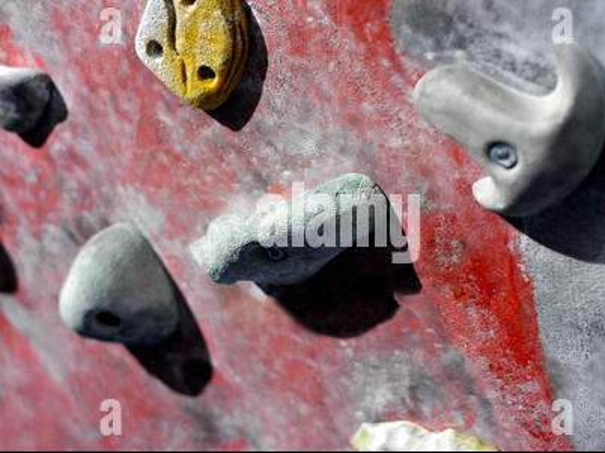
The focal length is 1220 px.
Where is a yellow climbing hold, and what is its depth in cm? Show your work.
Location: (413, 438)
Opposite edges: (354, 435), (497, 450)
Size in the image = √((497 - 354)² + (450 - 435)²) = 144 px
Actual size ≈ 12.9 cm
Depth = focal length · actual size / size in the image = 1220 · 12.9 / 144 = 109.3 cm
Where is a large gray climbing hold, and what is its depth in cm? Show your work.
Location: (522, 130)
Opposite edges: (422, 116), (604, 140)
Size in the image = √((604 - 422)² + (140 - 116)²) = 184 px
Actual size ≈ 13.8 cm
Depth = focal length · actual size / size in the image = 1220 · 13.8 / 184 = 91.5 cm
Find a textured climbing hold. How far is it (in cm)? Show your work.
Location: (292, 234)
Opposite edges: (200, 265), (387, 200)
Size in the image = √((387 - 200)² + (265 - 200)²) = 198 px
Actual size ≈ 16.7 cm
Depth = focal length · actual size / size in the image = 1220 · 16.7 / 198 = 102.9 cm
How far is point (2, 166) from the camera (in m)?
1.286
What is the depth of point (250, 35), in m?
1.037
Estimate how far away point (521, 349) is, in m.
1.028
